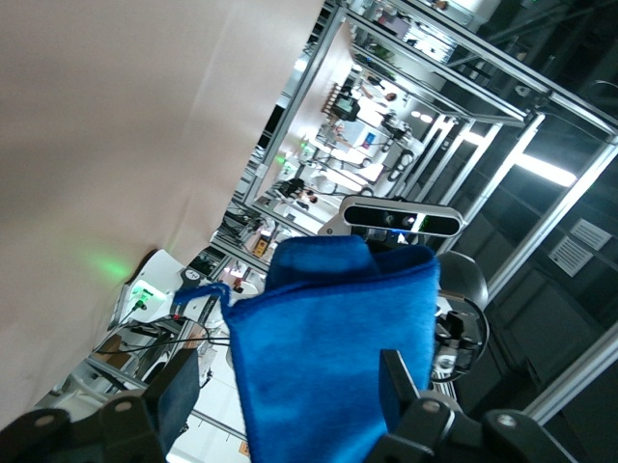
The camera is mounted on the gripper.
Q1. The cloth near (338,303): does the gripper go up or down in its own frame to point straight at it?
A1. up

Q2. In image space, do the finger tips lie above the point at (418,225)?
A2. no

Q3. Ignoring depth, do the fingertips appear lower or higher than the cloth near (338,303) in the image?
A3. lower

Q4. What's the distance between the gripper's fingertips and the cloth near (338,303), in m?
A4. 0.048

